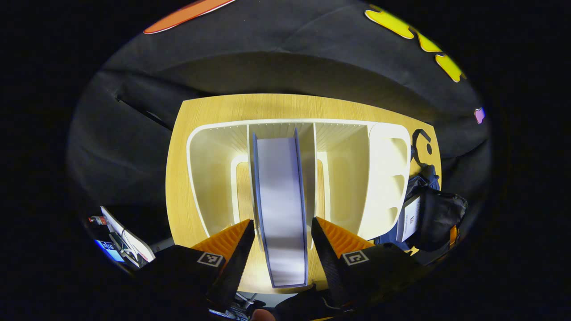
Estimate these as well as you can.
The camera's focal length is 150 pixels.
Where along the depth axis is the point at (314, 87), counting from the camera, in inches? It's roughly 12.6 inches from the lens.
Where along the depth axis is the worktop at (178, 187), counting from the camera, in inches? It's roughly 11.2 inches from the lens.
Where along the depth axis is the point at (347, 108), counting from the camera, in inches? It's roughly 14.4 inches from the lens.
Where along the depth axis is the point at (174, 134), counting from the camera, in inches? It's roughly 12.1 inches from the lens.
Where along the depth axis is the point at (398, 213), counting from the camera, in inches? It's roughly 7.2 inches from the lens.
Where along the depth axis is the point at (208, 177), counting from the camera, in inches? It's roughly 7.6 inches from the lens.
